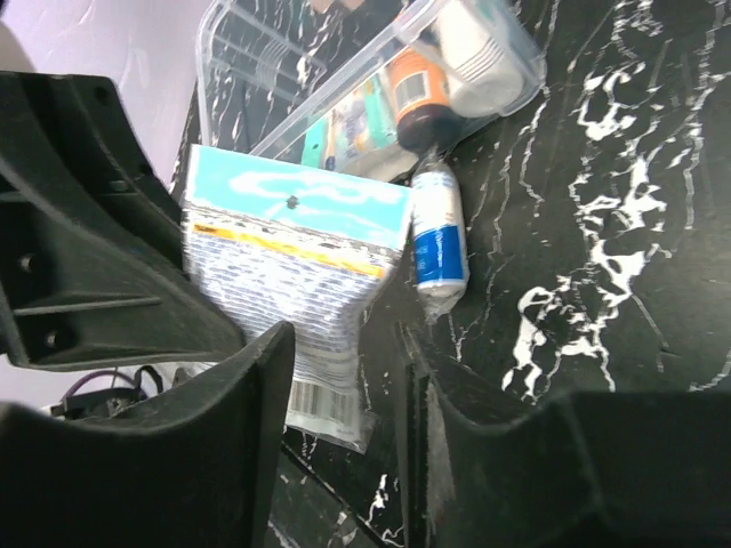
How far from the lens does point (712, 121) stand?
225mm

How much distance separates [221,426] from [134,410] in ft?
0.058

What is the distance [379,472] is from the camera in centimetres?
34.2

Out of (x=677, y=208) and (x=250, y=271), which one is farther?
(x=677, y=208)

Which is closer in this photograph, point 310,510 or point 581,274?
point 581,274

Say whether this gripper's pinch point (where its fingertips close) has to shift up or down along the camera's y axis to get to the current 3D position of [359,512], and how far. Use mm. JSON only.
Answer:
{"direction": "down", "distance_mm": 167}

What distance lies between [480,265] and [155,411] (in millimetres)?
258

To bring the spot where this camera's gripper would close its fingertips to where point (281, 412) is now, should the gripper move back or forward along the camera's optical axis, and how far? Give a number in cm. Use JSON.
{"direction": "back", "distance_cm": 2.7}

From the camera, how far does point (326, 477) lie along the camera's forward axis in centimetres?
38.0

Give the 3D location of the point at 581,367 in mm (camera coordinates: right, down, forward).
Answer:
(122, 50, 253)

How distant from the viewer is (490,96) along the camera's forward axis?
0.905ft

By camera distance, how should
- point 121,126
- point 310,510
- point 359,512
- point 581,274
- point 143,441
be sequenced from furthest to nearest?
point 310,510
point 359,512
point 581,274
point 121,126
point 143,441

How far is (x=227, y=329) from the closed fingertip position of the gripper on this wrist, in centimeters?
4.0

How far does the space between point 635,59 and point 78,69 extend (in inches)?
24.71

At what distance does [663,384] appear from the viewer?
22.6 centimetres

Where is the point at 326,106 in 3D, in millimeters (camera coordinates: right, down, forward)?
(-22, -95, 249)

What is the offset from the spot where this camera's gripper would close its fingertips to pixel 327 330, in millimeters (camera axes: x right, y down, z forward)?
(-5, 1, 1)

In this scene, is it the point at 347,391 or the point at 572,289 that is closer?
the point at 347,391

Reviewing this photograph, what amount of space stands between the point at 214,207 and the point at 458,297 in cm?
18.8

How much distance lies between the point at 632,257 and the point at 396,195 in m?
0.169

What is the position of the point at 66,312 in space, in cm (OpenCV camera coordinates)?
(-11.1, 1.3, 16.4)

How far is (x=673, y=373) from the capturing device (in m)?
0.224

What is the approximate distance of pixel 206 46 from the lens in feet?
1.169

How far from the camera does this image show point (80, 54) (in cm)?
56.7

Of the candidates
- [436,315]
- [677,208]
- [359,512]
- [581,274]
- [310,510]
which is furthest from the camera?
[310,510]

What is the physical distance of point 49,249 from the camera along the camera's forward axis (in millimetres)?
155

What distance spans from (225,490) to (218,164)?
0.111m
